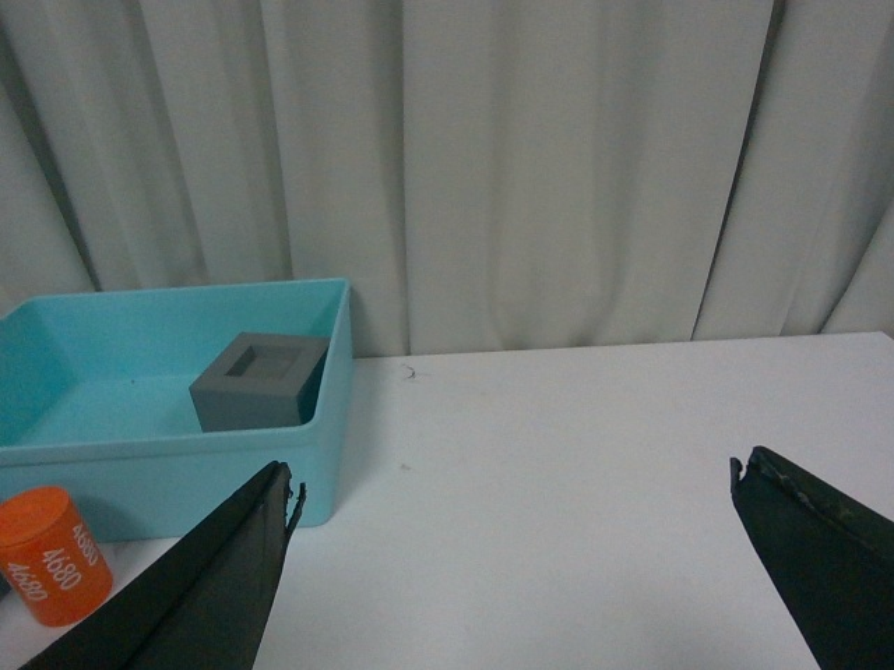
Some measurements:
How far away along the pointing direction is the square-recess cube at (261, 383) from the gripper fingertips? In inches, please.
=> 11.4 in
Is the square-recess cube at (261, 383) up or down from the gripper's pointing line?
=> down
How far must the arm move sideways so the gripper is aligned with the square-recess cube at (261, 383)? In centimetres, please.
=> left: 15.6 cm
